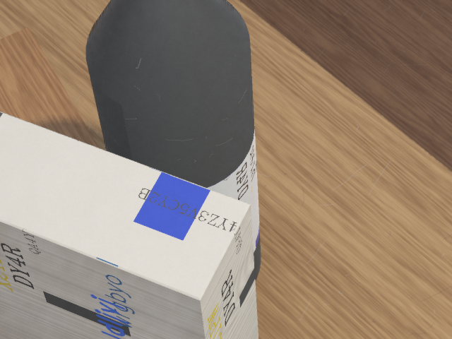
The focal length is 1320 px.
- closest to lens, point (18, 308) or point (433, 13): point (18, 308)
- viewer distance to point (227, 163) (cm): 73.9
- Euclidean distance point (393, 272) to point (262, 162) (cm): 12.6
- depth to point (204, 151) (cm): 71.6
